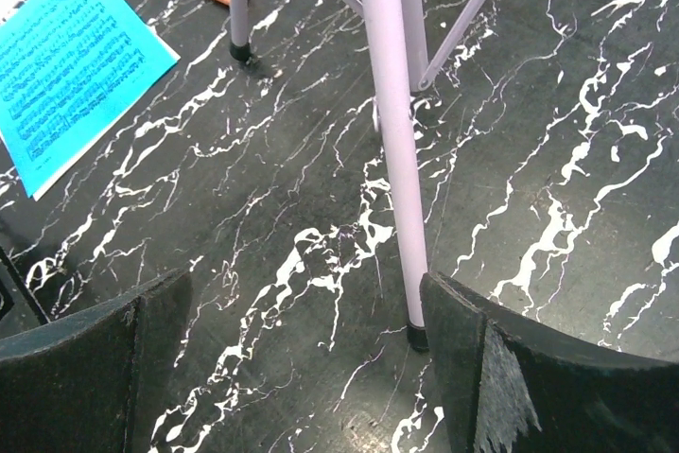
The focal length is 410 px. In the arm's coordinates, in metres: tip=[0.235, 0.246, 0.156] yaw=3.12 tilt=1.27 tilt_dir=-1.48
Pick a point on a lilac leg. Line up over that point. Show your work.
Lilac leg: at (387, 84)
Where the gripper would land: (379, 329)
Error right in the image ≈ 0.037 m
Error up in the image ≈ 0.067 m
Image right, in the arm's axes = (cos(yaw), sin(yaw)) = (cos(3.12), sin(3.12)) = (-1.000, 0.022)
Image up, in the arm's axes = (-sin(yaw), cos(yaw)) = (-0.022, -1.000)
Move = error right × image right + error up × image up = 0.037 × (-1.000, 0.022) + 0.067 × (-0.022, -1.000) = (-0.038, -0.066) m
Goal = tip + move = (0.235, 0.246) + (-0.038, -0.066) = (0.197, 0.180) m
Length of the move = √((-0.038)² + (-0.066)²) = 0.076 m
Already lined up (within 0.02 m)? 0.076 ≥ 0.02, so no
